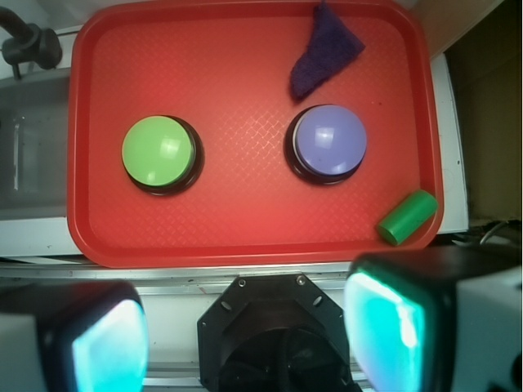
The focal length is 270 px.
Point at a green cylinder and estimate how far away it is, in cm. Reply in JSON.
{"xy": [407, 216], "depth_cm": 26.9}
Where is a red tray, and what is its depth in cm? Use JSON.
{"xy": [237, 91], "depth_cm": 30.2}
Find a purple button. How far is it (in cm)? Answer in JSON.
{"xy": [328, 139], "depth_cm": 26.4}
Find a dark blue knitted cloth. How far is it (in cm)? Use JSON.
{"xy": [323, 50], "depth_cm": 28.8}
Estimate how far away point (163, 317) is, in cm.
28.6
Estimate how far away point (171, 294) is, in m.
0.29
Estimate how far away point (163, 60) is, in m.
0.31
